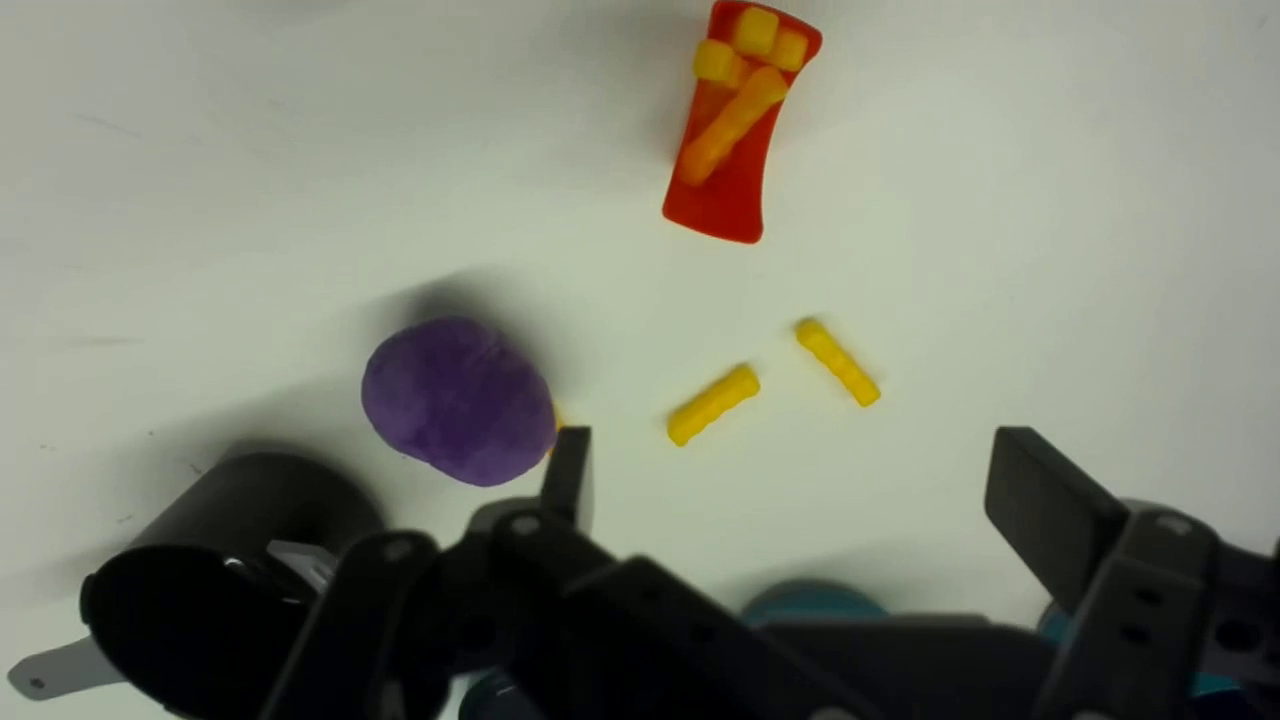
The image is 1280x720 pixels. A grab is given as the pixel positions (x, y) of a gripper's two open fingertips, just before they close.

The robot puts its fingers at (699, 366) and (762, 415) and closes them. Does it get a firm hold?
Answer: Yes

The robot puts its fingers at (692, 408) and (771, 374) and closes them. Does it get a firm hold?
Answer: No

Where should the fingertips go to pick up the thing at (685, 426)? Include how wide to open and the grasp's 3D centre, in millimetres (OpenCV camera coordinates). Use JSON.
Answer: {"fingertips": [[691, 380], [729, 425]], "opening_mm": 33, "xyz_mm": [34, 20, 371]}

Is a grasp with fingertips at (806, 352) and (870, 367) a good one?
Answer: No

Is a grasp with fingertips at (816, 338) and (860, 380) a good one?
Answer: No

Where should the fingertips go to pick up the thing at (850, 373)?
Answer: [[812, 381], [865, 337]]

